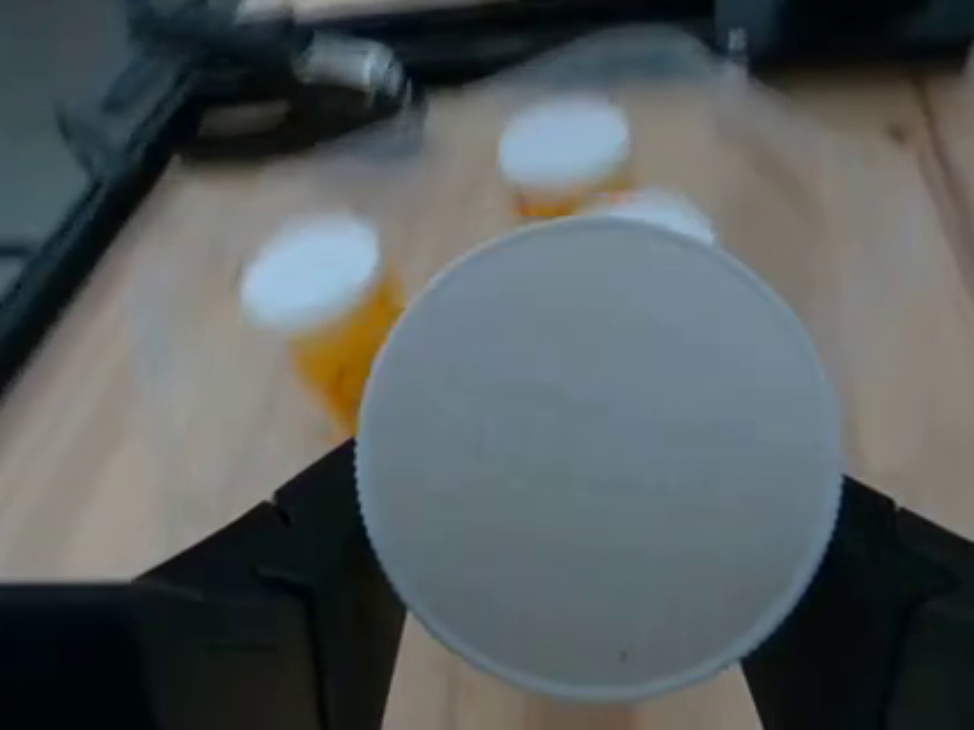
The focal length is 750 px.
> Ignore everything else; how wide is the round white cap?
Close to 4.3 cm.
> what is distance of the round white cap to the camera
That's 6.7 cm.
